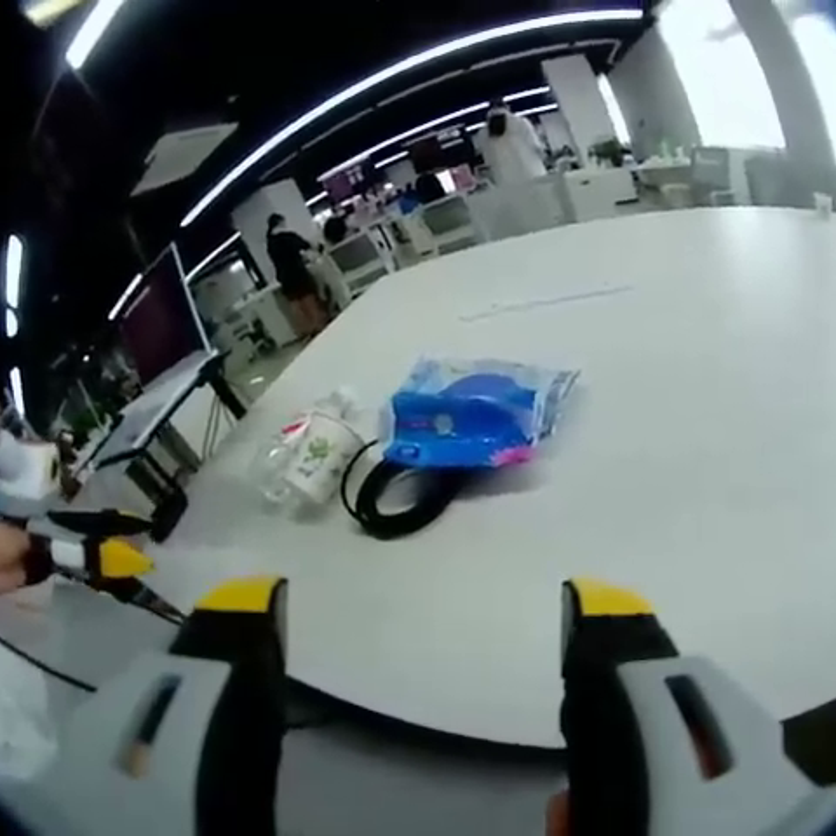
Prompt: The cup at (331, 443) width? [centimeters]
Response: 5.0

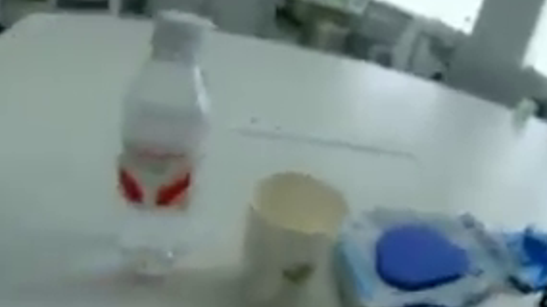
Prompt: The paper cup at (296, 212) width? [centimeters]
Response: 5.1

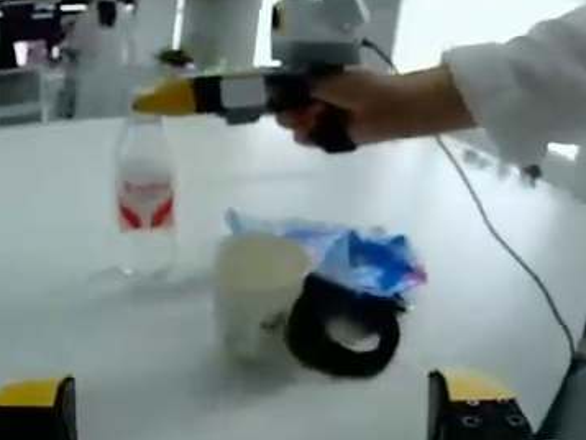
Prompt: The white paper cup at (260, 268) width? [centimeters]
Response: 5.1

